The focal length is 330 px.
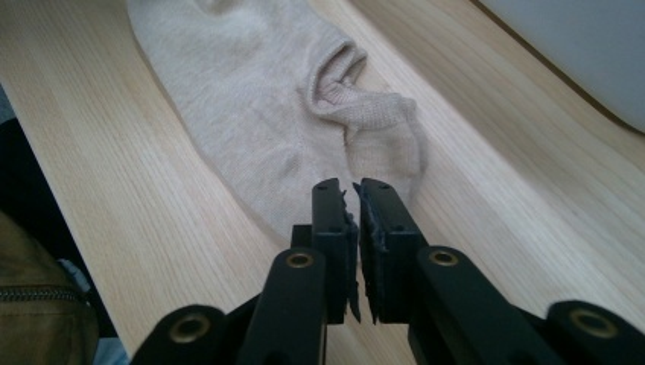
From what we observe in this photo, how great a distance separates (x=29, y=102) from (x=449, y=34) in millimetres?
220

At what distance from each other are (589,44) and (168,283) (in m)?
0.194

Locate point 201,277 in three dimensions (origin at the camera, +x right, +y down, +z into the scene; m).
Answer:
(-0.051, 0.041, 0.141)

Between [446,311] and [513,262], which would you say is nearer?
[446,311]

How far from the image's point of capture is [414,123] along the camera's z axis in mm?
148

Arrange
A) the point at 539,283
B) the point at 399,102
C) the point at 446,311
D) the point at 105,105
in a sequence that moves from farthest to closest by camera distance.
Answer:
the point at 105,105 > the point at 399,102 > the point at 539,283 > the point at 446,311

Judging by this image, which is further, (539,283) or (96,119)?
(96,119)

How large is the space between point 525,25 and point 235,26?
13.8 cm

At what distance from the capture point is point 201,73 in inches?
6.61

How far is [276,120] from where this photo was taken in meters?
0.156

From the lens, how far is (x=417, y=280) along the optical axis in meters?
0.062

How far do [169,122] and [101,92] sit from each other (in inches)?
1.78

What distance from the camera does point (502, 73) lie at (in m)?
0.150

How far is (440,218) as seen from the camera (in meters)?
0.137

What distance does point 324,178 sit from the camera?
0.143 metres

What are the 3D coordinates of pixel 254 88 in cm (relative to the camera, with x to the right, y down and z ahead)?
(-3.3, -4.6, 16.2)

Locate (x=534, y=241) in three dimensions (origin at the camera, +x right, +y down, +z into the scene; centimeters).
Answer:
(8.5, 2.3, 13.1)

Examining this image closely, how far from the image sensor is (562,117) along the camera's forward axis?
14.2 cm

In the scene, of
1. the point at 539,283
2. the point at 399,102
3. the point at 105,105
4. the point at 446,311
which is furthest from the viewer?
the point at 105,105

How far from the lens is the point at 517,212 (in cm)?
13.4

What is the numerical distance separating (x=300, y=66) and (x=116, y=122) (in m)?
0.097

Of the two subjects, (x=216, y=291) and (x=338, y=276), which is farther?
(x=216, y=291)

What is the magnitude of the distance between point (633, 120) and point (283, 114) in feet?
0.474
